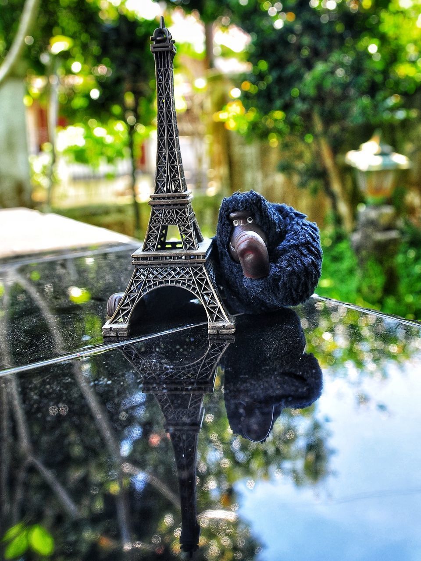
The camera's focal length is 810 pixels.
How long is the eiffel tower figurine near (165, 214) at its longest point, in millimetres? 149 mm.
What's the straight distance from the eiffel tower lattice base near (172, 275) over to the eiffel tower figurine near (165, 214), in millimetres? 31 mm.
